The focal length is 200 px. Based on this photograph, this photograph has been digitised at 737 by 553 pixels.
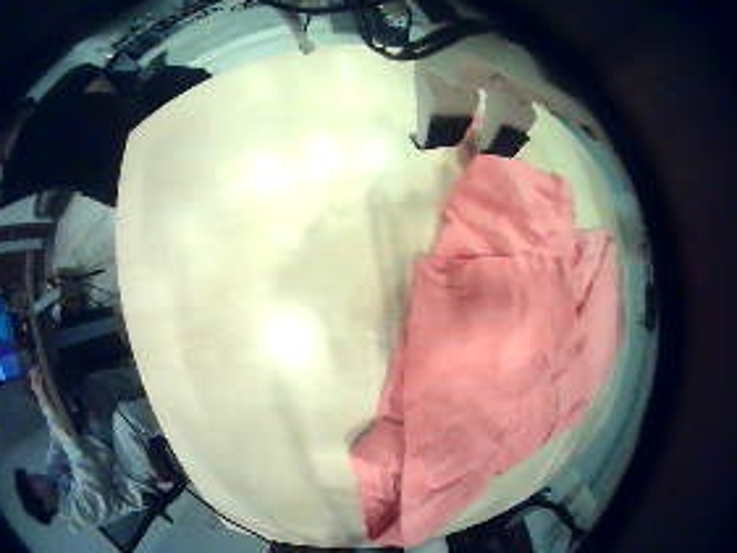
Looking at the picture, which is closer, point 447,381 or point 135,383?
point 447,381

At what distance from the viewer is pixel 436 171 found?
6.11 inches

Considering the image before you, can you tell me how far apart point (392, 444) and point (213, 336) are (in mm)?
177

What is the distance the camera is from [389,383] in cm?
14.4

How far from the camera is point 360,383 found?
0.471 feet

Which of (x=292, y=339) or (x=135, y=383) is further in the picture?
(x=135, y=383)

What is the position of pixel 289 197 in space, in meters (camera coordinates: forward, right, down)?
(0.140, -0.056, -0.063)

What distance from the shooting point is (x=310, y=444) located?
137mm

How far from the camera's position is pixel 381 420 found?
0.139 meters

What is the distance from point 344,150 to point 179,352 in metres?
0.240

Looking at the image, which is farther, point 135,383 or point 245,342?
point 135,383

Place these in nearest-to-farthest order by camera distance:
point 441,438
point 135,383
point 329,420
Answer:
point 441,438
point 329,420
point 135,383

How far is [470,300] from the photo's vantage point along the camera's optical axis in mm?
136

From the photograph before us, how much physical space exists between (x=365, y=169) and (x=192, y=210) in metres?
0.152

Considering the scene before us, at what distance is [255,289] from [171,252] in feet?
0.328

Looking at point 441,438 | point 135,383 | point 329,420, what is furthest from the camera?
point 135,383

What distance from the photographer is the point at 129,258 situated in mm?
115

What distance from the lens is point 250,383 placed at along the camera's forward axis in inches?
5.17

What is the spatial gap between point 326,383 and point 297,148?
0.195m

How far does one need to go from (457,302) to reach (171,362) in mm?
269

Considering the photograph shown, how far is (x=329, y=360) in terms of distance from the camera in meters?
0.141

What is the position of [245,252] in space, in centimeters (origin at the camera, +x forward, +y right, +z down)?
(13.5, -9.4, -2.3)

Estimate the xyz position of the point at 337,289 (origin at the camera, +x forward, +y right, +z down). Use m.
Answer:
(0.143, -0.022, 0.009)
